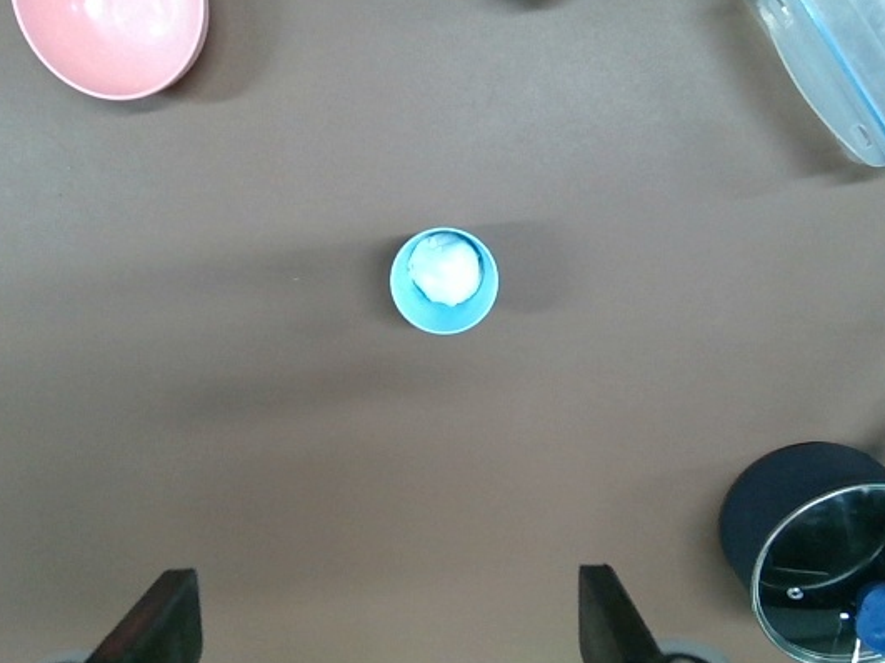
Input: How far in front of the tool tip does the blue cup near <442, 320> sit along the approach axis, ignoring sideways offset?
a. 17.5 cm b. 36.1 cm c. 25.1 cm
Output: b
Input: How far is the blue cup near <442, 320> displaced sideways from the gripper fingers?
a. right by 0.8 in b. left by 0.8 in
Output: a
